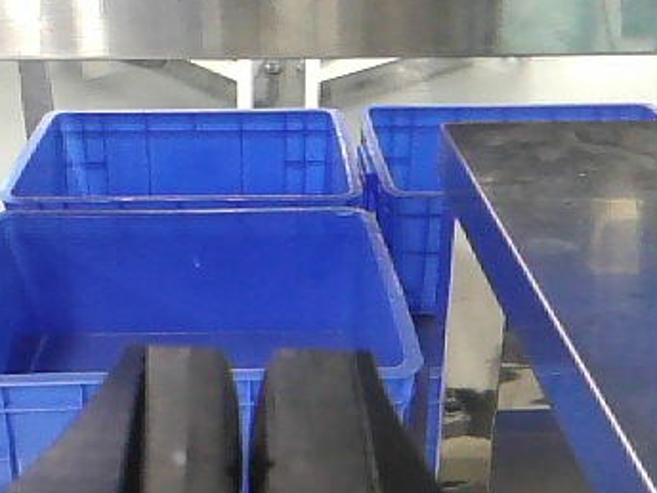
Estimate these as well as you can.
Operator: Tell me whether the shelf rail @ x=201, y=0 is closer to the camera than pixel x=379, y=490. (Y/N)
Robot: N
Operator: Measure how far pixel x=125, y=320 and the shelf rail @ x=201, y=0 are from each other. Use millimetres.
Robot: 576 millimetres
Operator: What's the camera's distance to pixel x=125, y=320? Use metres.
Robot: 1.043 metres
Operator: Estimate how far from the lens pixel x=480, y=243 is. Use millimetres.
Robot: 500 millimetres
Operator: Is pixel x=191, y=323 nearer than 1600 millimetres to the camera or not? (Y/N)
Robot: Y
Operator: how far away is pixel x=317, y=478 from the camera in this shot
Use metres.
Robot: 0.091 metres
